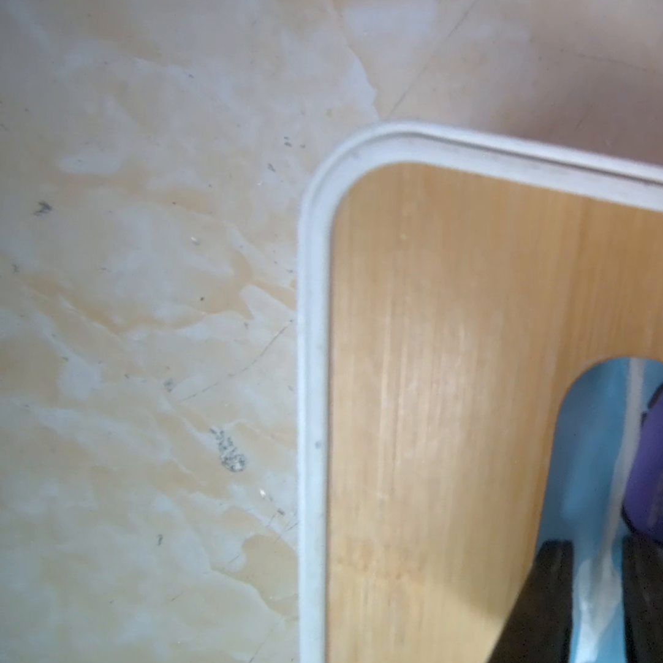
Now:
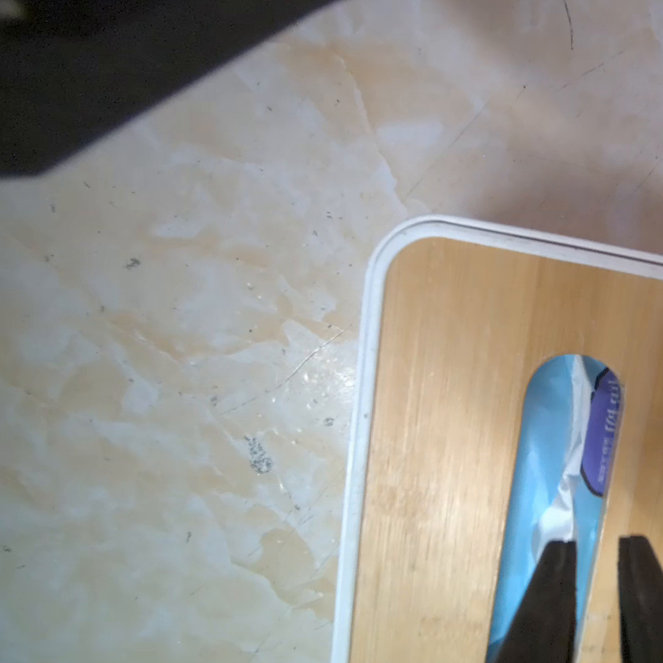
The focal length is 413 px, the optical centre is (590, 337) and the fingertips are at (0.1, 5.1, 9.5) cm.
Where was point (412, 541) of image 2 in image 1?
[399, 609]
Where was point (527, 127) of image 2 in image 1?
[558, 6]
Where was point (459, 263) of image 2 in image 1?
[450, 208]
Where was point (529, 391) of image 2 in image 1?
[564, 411]
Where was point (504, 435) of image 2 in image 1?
[525, 477]
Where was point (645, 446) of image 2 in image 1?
out of view
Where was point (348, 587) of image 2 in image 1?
[316, 662]
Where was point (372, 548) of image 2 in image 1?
[344, 616]
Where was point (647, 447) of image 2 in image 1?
out of view
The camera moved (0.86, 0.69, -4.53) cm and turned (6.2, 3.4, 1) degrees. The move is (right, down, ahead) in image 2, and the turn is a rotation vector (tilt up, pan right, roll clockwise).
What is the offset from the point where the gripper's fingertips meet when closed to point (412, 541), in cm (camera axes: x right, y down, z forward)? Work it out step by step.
Match in image 1: (399, 609)
Lens distortion: small
With the camera's turn undone = (399, 609) rotated by (-6.2, -3.4, -1) degrees = (356, 693)
Disparity in y = 693 - 541 = 152 px
Pixels from centre = 693 - 337 = 356 px
Depth = (focal length * move down - pixels from centre * move ahead) / disparity = (413 * 0.69 - 356 * (-4.53)) / 152 = (284.97 - (-1612.68)) / 152 = 1897.65 / 152 = 12.5 cm
Right of the camera ≈ -5.4 cm
Down from the camera ≈ 5.8 cm
From the fingertips = (right, down, depth) - fingertips = (-5.4, 5.8, 12.5) - (0.1, 5.1, 9.5) = (-5.5, 0.7, 3.0) cm
Between the fingers? no
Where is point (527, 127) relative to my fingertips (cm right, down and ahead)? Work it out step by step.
Match in image 1: (558, 6)
Lens distortion: small
With the camera's turn undone = (558, 6) rotated by (-6.2, -3.4, -1) degrees = (532, 73)
Disparity in y = 73 - 127 = -54 px
Pixels from centre = 73 - 337 = -264 px
Depth = (focal length * move down - pixels from centre * move ahead) / disparity = (413 * 0.69 - (-264) * (-4.53)) / (-54) = (284.97 - 1195.92) / (-54) = -910.95 / (-54) = 16.9 cm
Right of the camera ≈ -2.6 cm
Down from the camera ≈ -8.0 cm
From the fingertips = (right, down, depth) - fingertips = (-2.6, -8.0, 16.9) - (0.1, 5.1, 9.5) = (-2.7, -13.1, 7.4) cm
Between the fingers? no
